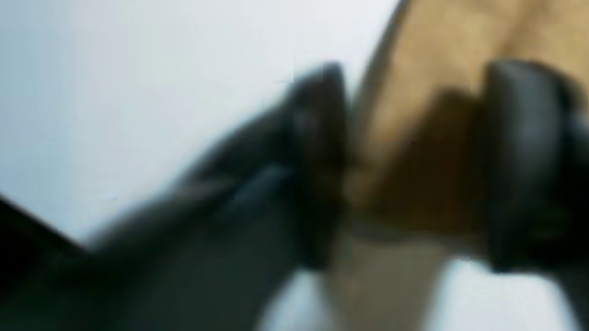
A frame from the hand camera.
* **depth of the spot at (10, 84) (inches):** 5
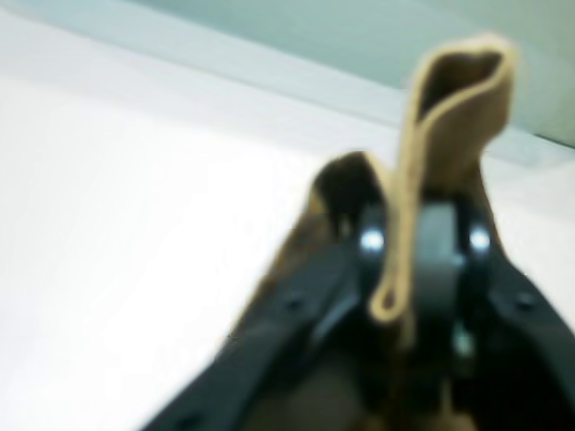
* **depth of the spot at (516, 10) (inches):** 19
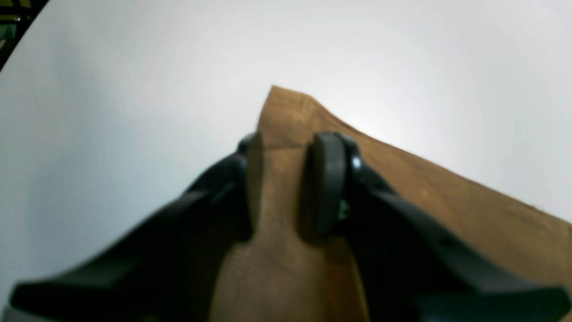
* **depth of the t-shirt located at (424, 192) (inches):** 5
